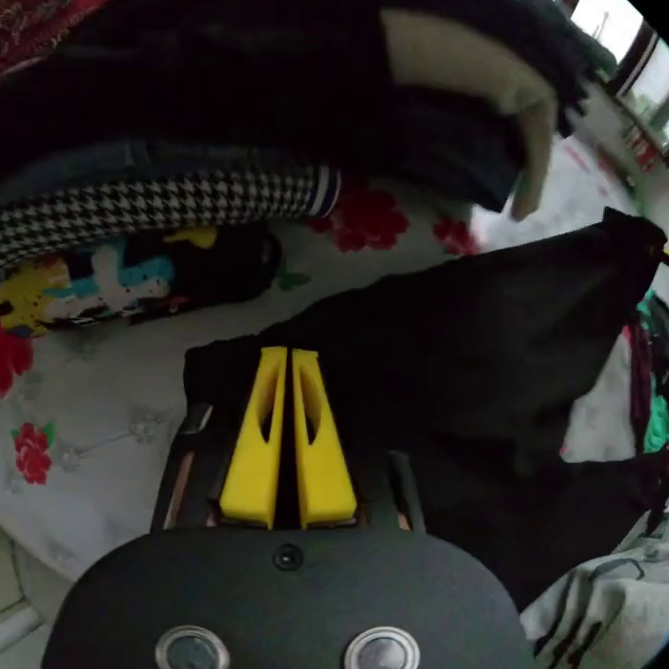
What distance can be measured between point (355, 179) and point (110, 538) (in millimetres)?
684

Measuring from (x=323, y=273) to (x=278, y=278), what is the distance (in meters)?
0.063

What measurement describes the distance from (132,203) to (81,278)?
0.113 meters

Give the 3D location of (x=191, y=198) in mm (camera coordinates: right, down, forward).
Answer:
(-123, -124, 198)

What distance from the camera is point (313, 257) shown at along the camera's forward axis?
1.236 ft

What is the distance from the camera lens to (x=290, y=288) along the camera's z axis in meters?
0.356

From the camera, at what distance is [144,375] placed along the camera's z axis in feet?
0.933

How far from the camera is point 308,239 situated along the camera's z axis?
38.5 centimetres

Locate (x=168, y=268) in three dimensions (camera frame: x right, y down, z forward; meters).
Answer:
(-0.170, -0.072, 0.237)

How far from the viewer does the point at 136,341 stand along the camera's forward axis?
0.966ft

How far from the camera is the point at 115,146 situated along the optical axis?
0.123m

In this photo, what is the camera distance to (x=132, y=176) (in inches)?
6.13

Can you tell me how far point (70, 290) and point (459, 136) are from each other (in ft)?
1.654

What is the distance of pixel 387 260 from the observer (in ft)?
1.305

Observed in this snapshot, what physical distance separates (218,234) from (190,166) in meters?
0.086

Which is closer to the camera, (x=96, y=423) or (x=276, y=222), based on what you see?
(x=96, y=423)

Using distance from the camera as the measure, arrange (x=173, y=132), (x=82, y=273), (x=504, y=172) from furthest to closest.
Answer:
(x=504, y=172)
(x=82, y=273)
(x=173, y=132)

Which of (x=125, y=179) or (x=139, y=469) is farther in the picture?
(x=139, y=469)

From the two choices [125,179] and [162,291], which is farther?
[162,291]

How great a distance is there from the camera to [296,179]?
255 mm

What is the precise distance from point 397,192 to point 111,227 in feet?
1.469

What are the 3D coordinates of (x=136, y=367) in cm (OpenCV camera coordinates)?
(-25.7, 4.1, 28.5)

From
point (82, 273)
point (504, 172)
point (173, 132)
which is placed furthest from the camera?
point (504, 172)
